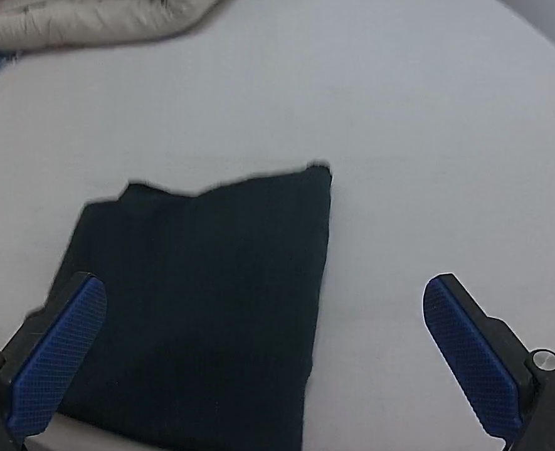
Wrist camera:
Question: What is the distance between the camera and the pale grey bed sheet at (x=462, y=152) in metres?
Answer: 0.445

Question: Tell me: the very dark folded garment at (x=207, y=305) or the surface at (x=105, y=113), which is nearer the camera?
Answer: very dark folded garment at (x=207, y=305)

Question: Could you work out the distance between the very dark folded garment at (x=207, y=305) and the pale grey bed sheet at (x=462, y=152) in metres?
Answer: 0.350

Question: Where along the depth axis is the surface at (x=130, y=203), counting from the camera in metres?
Answer: 0.413

Question: From this vantage point, how far off is the surface at (x=377, y=88) in metres?
Answer: 0.574

